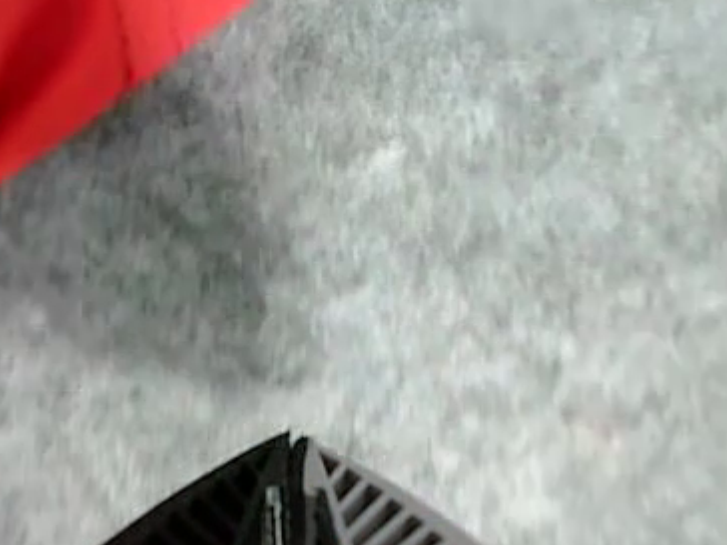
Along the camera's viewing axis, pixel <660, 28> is twelve centimetres out.
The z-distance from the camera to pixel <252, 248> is thirteen centimetres.
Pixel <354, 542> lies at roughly ten centimetres from the camera.
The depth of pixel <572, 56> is twelve centimetres.
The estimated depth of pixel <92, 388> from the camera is thirteen centimetres.
